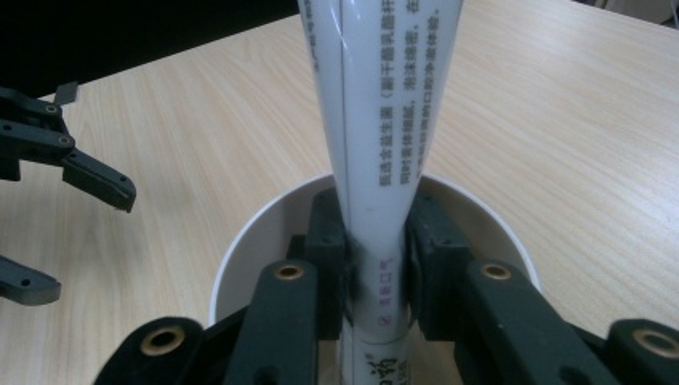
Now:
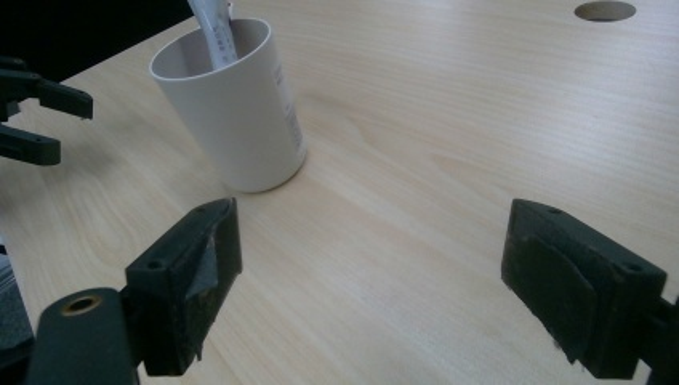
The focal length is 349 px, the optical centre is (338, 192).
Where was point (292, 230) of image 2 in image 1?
out of view
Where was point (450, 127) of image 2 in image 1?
out of view
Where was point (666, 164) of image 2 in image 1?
out of view
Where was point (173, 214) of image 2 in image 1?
out of view
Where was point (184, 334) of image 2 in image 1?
on the gripper
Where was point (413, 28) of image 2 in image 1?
[643, 136]
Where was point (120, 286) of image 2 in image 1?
out of view
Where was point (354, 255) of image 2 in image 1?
out of view
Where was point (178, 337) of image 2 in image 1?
on the gripper
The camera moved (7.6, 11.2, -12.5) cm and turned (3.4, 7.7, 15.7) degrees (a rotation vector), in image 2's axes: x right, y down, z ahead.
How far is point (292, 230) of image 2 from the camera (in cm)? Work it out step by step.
In image 1: out of view, so can't triangulate
Depth ≈ 23.0 cm
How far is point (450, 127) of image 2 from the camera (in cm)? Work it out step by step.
In image 1: out of view, so can't triangulate
Depth ≈ 26.9 cm
